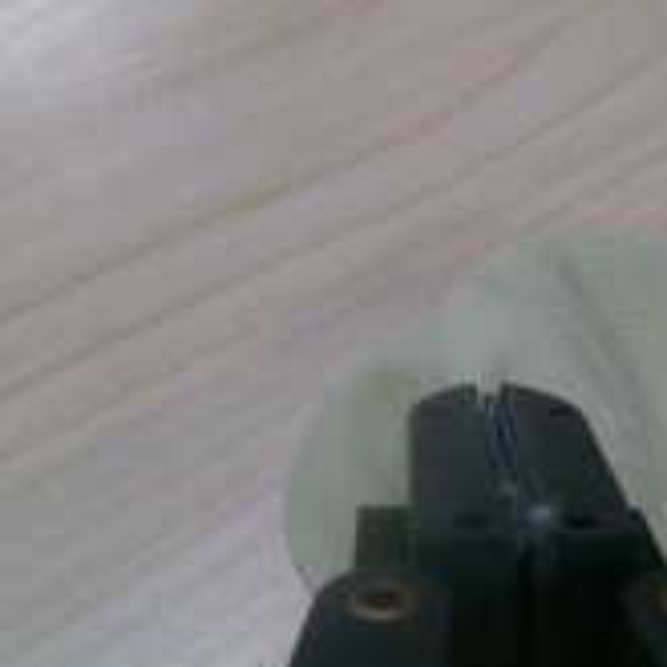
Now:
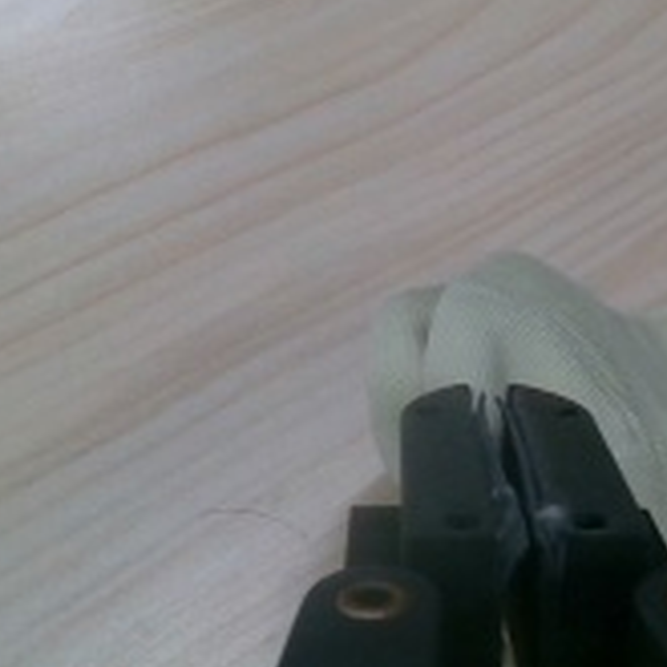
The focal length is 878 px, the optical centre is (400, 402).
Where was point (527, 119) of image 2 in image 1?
[599, 179]
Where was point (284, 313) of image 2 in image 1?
[318, 429]
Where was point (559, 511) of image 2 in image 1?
on the gripper
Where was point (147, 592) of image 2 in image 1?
out of view
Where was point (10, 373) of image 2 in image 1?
out of view
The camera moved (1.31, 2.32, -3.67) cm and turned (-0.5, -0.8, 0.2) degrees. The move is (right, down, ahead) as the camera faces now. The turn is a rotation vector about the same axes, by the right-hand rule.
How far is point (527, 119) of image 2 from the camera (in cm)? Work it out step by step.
Match in image 1: (599, 179)
Lens distortion: small
Corrected for the turn = (599, 179) rotated by (0.5, 0.8, -0.2) degrees = (612, 169)
Shift in x = 612 - 527 = 85 px
Pixels from centre = 612 - 400 = 212 px
Depth = (focal length · move right - pixels from centre · move ahead) / shift = (878 · 1.31 - 212 · (-3.67)) / 85 = (1150.18 - (-778.04)) / 85 = 1928.22 / 85 = 22.7 cm
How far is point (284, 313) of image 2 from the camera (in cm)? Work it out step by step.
Match in image 1: (318, 429)
Lens distortion: small
Corrected for the turn = (318, 429) rotated by (0.5, 0.8, -0.2) degrees = (330, 422)
Shift in y = 422 - 313 = 109 px
Pixels from centre = 422 - 402 = 20 px
Depth = (focal length · move down - pixels from centre · move ahead) / shift = (878 · 2.32 - 20 · (-3.67)) / 109 = (2036.96 - (-73.4)) / 109 = 2110.36 / 109 = 19.4 cm
